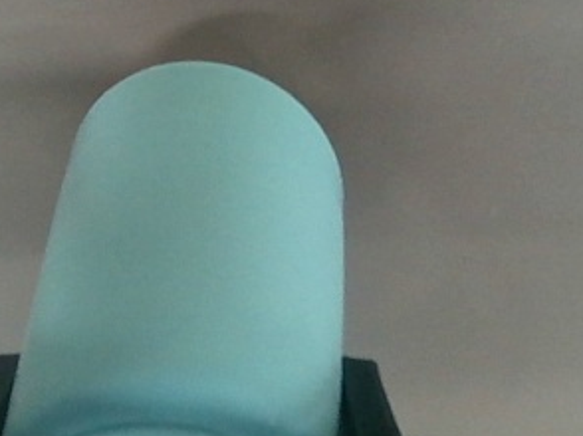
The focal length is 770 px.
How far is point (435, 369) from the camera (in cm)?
27.8
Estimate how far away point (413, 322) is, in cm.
26.7
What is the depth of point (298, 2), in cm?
21.0
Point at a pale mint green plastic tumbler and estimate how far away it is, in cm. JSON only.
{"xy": [171, 431], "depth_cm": 11.0}
